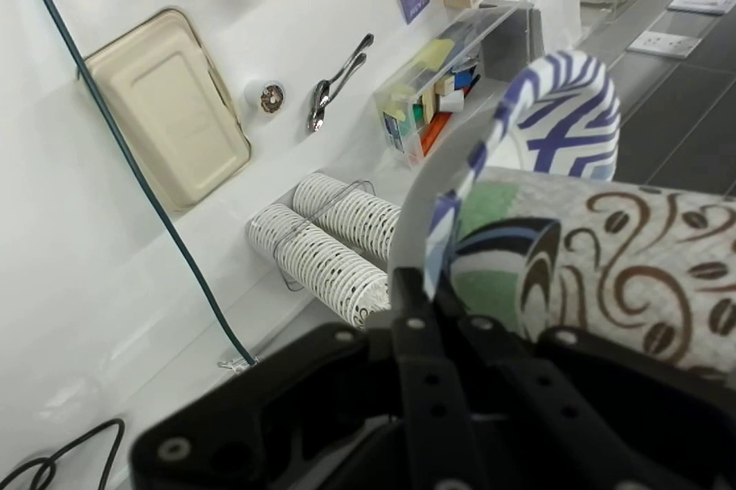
Right or left: which direction should I push the cup to close its gap with the photo's centre line?

left

If the camera swivels sideways, in which direction, right or left, does the beige tray near (175, 111) get centred before it is lost?

left

